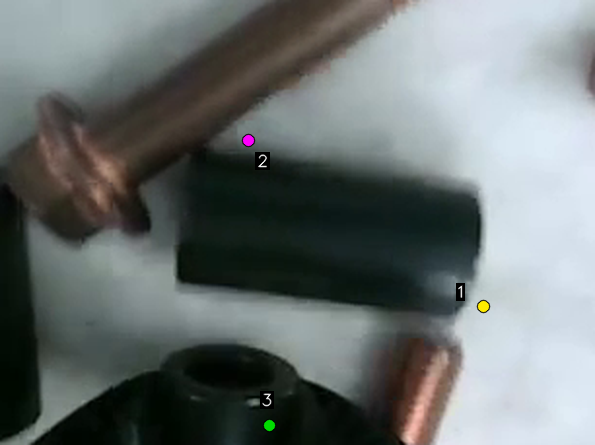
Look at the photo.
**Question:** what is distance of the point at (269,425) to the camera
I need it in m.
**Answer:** 0.11 meters

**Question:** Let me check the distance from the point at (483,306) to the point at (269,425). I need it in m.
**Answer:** 0.04 meters

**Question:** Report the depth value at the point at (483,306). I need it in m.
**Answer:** 0.13 meters

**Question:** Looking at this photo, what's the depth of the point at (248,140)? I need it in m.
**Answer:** 0.12 meters

